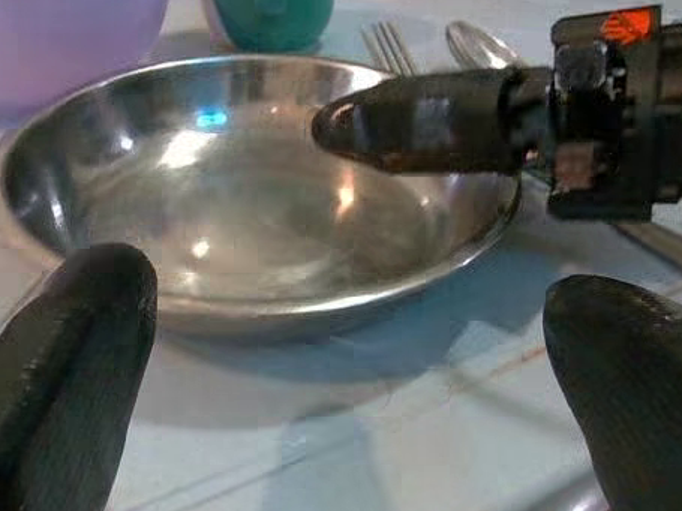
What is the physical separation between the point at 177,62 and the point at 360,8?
23.3 cm

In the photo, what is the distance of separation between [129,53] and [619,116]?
0.20 m

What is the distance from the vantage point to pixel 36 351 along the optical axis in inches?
2.51

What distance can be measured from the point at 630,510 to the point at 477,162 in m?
0.11

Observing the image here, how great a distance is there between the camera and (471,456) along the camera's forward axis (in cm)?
14.0

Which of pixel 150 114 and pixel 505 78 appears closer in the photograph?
pixel 505 78

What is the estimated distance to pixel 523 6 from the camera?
460 millimetres

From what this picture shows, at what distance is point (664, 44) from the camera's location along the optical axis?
15.2 cm

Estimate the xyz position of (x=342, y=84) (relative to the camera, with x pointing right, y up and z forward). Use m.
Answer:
(0.001, 0.068, 0.244)

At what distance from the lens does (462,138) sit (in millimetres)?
173

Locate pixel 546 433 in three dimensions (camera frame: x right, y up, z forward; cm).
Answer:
(4.8, -4.2, 14.7)

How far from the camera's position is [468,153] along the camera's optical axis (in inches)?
6.89

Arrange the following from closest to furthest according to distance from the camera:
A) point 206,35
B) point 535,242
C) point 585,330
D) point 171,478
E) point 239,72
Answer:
point 585,330 → point 171,478 → point 535,242 → point 239,72 → point 206,35

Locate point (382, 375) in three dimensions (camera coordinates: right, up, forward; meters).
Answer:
(0.011, -0.031, 0.157)

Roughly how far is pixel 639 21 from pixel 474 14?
0.30m

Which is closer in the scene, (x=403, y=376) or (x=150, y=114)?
(x=403, y=376)

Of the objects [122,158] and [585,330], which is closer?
[585,330]

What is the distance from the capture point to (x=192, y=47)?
1.109 feet

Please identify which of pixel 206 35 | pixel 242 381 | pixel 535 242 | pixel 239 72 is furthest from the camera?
pixel 206 35

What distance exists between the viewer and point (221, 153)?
0.23 metres

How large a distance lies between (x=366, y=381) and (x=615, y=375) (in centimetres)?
8.1

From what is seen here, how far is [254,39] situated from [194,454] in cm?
24.1

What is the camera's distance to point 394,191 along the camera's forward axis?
8.65 inches
